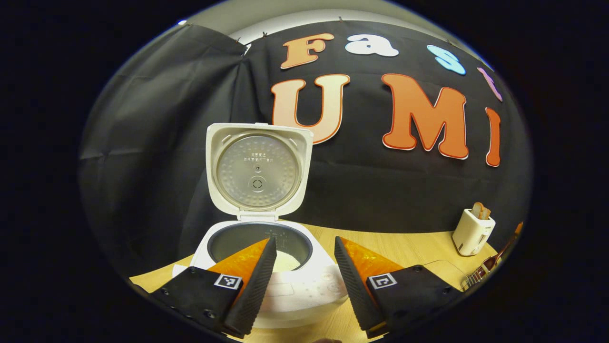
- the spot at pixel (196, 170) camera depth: 57.4 cm
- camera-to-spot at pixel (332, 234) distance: 55.8 cm
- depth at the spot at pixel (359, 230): 55.7 cm
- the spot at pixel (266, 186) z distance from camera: 36.8 cm
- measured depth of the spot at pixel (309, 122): 52.9 cm
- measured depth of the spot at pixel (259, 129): 30.9 cm
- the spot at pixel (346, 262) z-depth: 9.8 cm
